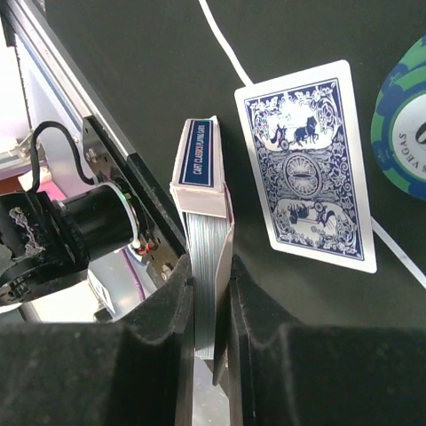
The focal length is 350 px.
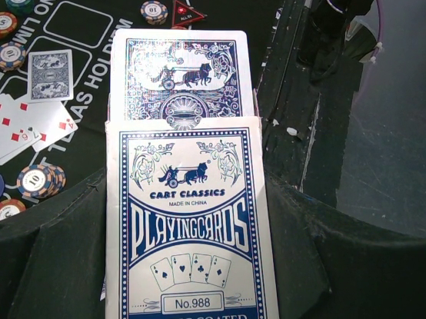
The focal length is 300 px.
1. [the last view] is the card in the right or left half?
left
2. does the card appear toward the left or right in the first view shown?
right
